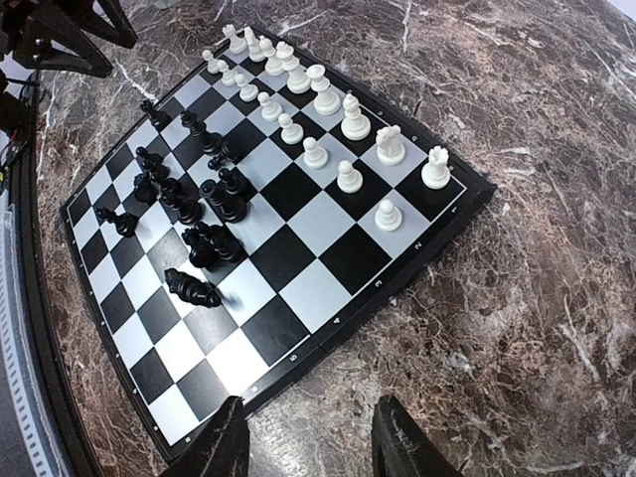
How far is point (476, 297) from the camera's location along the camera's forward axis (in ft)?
0.61

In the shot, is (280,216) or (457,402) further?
(280,216)

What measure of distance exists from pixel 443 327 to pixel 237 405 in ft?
0.46

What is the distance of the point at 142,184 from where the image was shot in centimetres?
24.8

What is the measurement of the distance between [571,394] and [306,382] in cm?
16.9

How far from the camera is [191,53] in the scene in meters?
0.34

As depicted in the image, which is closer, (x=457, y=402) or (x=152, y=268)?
(x=457, y=402)

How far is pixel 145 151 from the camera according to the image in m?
0.27

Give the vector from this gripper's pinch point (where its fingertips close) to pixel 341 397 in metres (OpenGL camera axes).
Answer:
(0.019, -0.044, -0.097)

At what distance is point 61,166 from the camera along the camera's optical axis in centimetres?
34.8

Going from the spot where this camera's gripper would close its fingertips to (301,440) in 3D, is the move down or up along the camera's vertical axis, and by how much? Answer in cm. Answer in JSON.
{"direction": "down", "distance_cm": 7.3}

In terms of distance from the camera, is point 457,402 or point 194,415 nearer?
point 457,402

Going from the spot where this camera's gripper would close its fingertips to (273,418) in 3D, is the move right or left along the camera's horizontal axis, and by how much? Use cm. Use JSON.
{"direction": "left", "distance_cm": 2.3}

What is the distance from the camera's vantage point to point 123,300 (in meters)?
0.23

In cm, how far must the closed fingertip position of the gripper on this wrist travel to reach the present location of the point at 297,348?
9.8

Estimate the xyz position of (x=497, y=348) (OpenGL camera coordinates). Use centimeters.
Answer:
(11.1, -6.4, -17.4)

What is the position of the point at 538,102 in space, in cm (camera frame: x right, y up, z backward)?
(17.9, 10.7, -21.0)

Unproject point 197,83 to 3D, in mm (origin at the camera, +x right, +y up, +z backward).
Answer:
(-106, 146, -287)

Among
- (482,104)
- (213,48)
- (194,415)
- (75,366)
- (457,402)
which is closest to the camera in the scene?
(457,402)

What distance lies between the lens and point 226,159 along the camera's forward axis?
23.9 centimetres

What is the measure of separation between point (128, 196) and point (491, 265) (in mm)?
285

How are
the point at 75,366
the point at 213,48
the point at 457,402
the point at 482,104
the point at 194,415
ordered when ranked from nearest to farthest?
the point at 457,402 → the point at 194,415 → the point at 482,104 → the point at 75,366 → the point at 213,48

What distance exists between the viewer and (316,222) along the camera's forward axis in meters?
0.21

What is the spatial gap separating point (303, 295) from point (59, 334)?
0.26m

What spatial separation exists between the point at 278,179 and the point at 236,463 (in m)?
0.18

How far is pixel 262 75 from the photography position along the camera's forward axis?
0.27m

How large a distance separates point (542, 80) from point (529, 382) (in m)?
0.23
